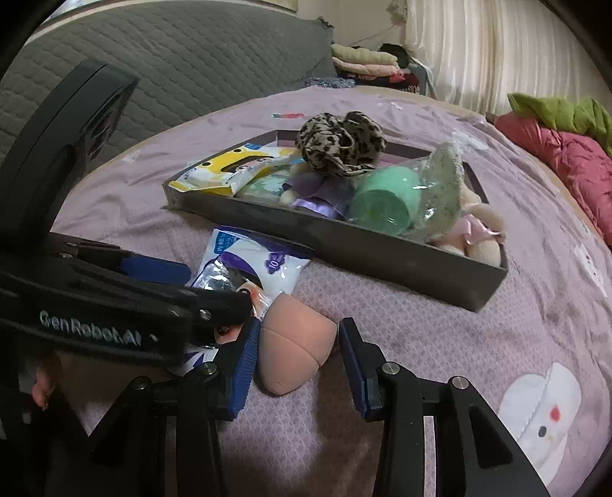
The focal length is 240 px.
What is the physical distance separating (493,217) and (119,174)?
1.682 feet

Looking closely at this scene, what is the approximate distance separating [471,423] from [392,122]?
1.813ft

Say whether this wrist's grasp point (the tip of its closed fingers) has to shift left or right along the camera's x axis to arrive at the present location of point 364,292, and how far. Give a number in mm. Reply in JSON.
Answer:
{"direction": "right", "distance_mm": 36}

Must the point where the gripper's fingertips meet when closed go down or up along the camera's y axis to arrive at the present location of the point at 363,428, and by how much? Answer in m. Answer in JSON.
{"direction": "down", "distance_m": 0.042}

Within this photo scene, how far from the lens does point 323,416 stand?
9.5 cm

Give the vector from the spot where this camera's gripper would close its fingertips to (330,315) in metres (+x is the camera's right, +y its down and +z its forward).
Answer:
(0.015, -0.006, 0.002)

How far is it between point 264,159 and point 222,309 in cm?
15.8

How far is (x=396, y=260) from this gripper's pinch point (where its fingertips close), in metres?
0.066

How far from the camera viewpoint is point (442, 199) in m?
0.124

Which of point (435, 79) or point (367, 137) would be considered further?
point (435, 79)

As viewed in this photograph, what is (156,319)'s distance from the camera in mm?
62

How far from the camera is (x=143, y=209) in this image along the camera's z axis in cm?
22.1

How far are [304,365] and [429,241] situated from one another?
108mm

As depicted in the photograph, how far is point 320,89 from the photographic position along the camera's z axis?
0.778 meters

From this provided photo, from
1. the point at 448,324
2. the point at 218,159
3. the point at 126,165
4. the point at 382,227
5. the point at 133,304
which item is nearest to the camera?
the point at 133,304

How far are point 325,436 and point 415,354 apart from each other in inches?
2.49

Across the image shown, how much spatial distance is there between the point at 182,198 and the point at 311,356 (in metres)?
0.183

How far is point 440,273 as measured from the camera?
12.1 cm

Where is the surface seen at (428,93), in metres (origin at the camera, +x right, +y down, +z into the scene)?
(1.363, -1.826, 1.790)

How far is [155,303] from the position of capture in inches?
2.53

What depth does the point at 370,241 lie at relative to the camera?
0.433 feet

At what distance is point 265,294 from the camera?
0.458 ft

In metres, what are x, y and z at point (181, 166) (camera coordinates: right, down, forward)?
(-0.192, -0.152, 0.319)

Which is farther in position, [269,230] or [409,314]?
[269,230]

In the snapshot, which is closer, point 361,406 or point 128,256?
point 361,406

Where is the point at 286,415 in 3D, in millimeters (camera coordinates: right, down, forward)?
(-7, 73, 95)

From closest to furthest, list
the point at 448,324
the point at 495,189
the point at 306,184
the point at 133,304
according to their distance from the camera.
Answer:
the point at 133,304 → the point at 448,324 → the point at 306,184 → the point at 495,189
